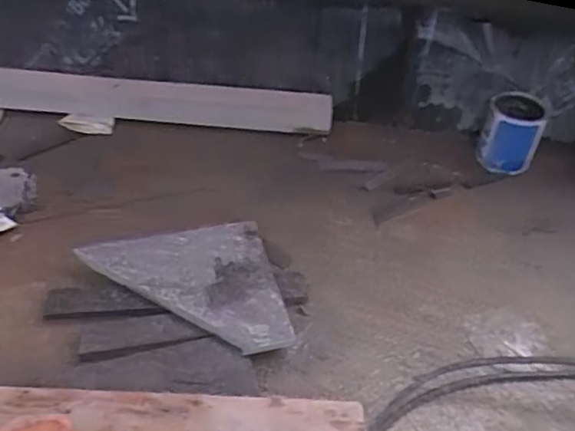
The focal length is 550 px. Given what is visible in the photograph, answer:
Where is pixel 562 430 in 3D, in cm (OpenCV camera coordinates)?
(33.3, 26.1, 66.5)

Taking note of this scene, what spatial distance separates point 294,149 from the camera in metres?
1.10

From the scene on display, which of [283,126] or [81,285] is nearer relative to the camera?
[81,285]

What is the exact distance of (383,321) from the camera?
78.2cm

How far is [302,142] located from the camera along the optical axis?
3.652 feet

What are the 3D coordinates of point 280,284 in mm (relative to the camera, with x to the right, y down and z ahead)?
(-10, 99, 788)

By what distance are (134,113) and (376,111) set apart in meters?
0.50

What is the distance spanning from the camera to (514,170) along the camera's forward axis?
1047 millimetres

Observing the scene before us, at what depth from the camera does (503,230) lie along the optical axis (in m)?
0.92

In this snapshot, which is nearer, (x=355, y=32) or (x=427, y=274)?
(x=427, y=274)

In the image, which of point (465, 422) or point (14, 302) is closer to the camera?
point (465, 422)

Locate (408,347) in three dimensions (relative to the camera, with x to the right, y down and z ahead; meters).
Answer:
(0.166, 0.180, 0.750)

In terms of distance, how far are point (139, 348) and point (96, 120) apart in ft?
1.92

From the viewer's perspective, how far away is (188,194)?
974 mm

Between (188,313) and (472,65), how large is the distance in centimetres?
71.4

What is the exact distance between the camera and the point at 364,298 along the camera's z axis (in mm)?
813

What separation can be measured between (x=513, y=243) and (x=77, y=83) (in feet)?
2.84

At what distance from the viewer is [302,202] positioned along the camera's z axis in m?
0.99

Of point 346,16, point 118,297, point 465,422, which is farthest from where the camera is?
point 346,16

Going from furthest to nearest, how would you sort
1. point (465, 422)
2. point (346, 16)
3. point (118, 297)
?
point (346, 16) > point (118, 297) > point (465, 422)

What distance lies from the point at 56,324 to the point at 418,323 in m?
0.50

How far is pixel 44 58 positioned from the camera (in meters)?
1.23

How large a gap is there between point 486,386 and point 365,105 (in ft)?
2.07
